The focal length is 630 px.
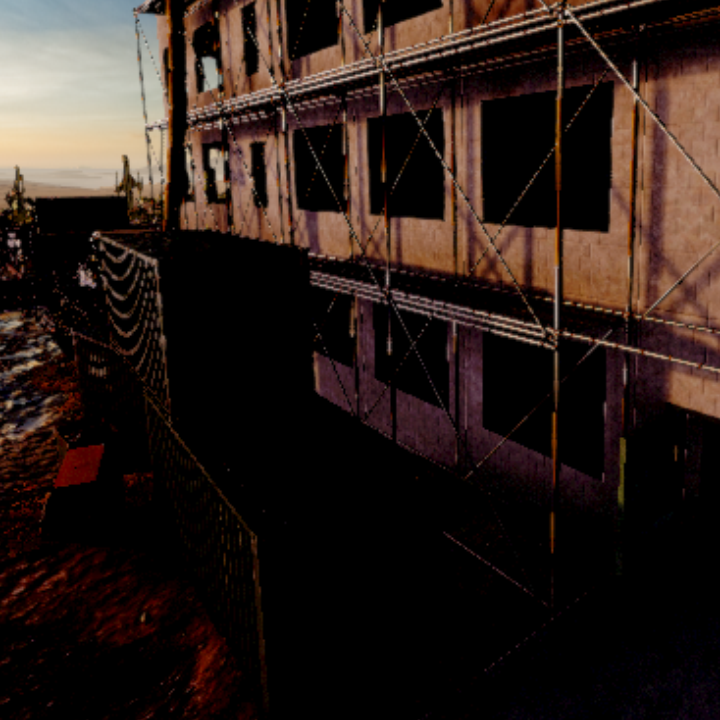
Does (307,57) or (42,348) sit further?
(42,348)

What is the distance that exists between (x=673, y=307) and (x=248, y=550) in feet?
20.4

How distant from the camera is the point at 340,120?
14938 mm

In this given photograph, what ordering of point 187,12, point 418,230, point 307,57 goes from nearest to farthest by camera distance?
point 418,230 < point 307,57 < point 187,12

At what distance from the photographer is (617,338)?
9.07 m

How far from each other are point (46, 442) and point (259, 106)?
33.3 ft

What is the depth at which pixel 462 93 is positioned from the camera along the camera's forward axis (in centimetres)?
1098

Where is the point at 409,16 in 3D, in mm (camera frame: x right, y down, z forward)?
(1538, -10829, 18598)

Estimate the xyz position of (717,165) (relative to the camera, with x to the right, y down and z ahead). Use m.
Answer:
(4.52, -2.45, 7.13)

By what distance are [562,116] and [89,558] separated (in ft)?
34.9

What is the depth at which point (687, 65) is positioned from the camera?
282 inches

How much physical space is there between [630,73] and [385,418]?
32.4ft

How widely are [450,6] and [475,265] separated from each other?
15.3ft

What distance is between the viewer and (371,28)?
13.5 meters

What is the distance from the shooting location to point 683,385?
325 inches

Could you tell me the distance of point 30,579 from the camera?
11.9 meters

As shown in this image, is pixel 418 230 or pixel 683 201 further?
pixel 418 230

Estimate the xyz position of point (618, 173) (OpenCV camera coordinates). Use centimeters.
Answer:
(376, -271, 842)

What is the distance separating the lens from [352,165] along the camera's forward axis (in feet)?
48.7

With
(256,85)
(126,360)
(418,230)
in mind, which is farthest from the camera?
(256,85)

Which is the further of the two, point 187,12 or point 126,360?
point 187,12

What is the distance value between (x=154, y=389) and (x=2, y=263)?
4626 cm

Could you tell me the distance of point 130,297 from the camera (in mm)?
12746
